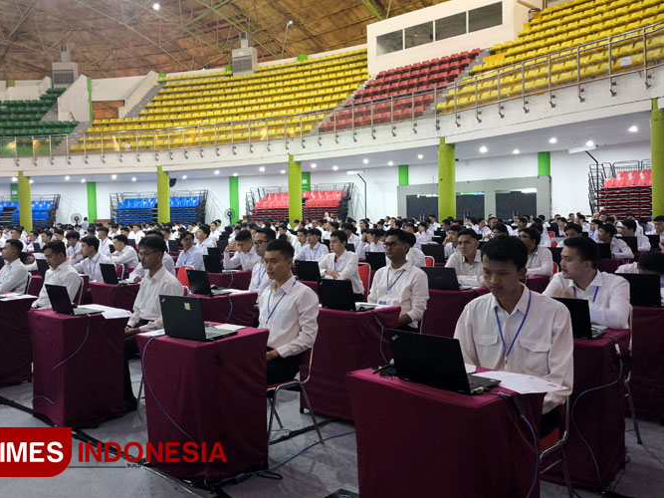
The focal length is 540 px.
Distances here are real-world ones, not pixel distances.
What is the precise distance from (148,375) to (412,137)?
1394 cm

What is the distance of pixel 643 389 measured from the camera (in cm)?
431

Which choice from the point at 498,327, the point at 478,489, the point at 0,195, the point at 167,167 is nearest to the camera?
the point at 478,489

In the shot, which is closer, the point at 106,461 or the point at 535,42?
the point at 106,461

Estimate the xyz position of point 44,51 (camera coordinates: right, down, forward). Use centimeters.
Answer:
(-1644, -1129, 3080)

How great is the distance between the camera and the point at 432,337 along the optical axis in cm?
216

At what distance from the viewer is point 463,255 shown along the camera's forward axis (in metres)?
6.80

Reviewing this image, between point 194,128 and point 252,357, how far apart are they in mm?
19360

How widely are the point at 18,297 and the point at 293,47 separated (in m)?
26.7

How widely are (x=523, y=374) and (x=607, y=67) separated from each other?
11250mm

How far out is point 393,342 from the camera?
7.71 ft

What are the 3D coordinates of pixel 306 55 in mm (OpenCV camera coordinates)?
(-1325, -9878, 27761)

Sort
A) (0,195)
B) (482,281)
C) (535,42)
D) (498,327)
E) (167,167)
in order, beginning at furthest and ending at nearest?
1. (0,195)
2. (167,167)
3. (535,42)
4. (482,281)
5. (498,327)

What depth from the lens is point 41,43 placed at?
1182 inches

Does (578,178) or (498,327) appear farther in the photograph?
(578,178)

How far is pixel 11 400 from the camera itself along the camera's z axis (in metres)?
5.17

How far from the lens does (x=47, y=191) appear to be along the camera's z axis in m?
28.1

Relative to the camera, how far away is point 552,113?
1277 centimetres

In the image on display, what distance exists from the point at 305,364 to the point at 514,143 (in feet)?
49.8

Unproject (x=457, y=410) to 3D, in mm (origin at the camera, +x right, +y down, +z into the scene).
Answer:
(483, 623, 2107)

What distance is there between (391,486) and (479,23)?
2142 cm

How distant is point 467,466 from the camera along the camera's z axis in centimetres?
209

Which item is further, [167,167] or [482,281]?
[167,167]
